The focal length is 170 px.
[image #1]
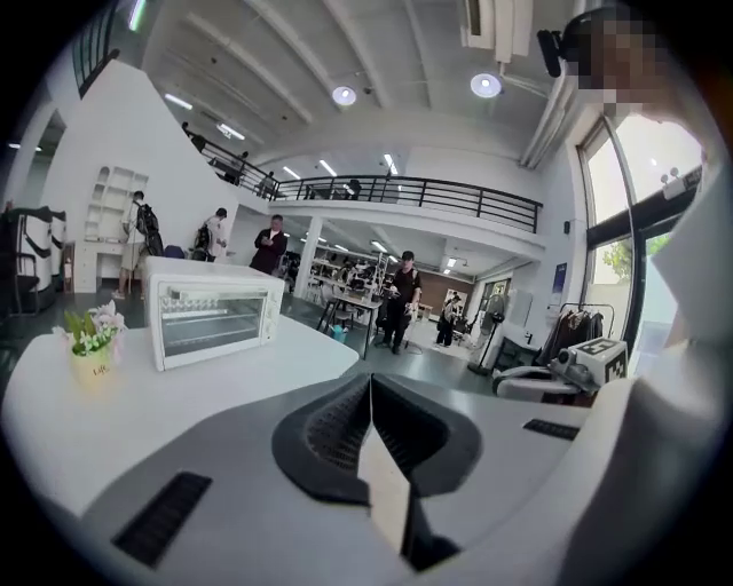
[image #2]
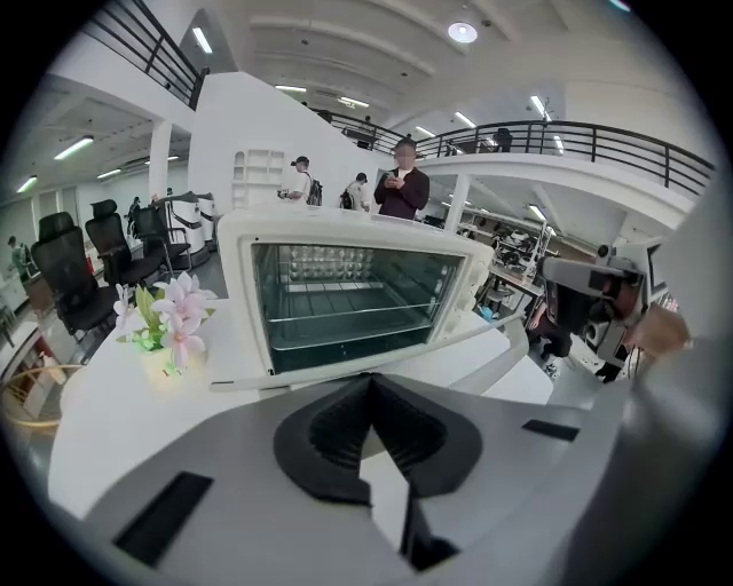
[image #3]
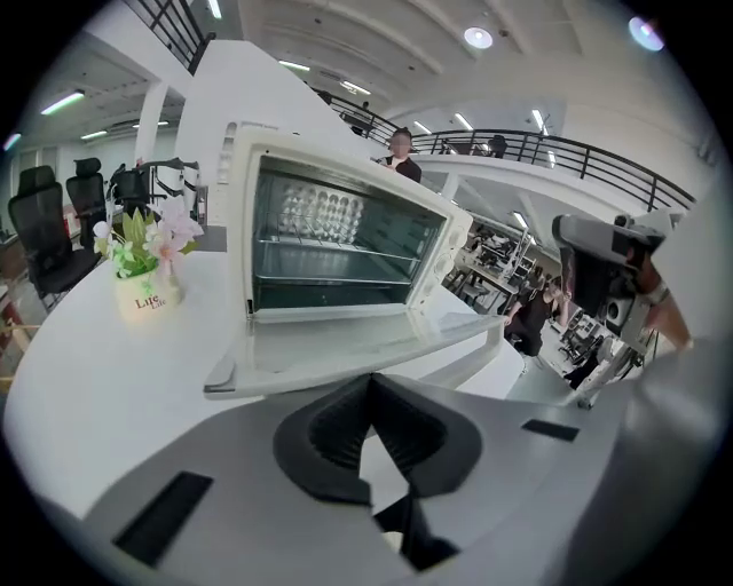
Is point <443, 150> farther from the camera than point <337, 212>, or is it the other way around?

point <443, 150>

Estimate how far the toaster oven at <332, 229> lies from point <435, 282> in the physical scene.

approx. 0.29 m

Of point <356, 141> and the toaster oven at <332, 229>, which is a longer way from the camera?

point <356, 141>

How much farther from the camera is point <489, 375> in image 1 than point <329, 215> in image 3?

2.06 m

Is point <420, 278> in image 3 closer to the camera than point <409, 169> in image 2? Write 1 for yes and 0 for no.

1

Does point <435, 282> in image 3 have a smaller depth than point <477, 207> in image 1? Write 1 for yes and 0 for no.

1

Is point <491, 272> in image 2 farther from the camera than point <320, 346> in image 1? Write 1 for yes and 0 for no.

1

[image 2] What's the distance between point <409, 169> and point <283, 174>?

approx. 2.53 m

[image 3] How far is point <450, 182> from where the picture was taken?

approx. 3.32 m

